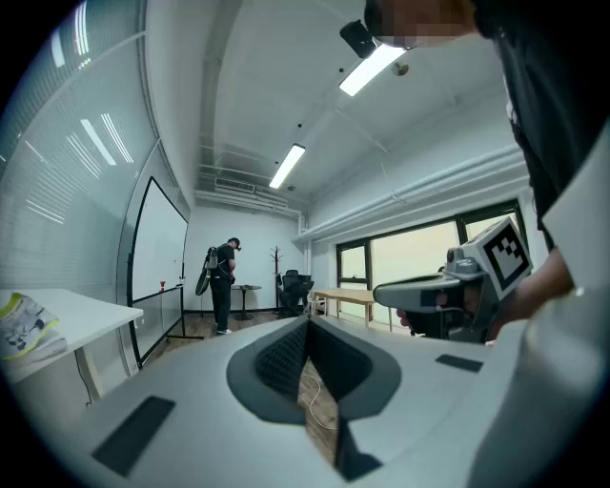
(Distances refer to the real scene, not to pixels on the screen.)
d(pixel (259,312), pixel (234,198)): 290 centimeters
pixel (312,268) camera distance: 397 centimeters
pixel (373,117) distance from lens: 175 centimeters
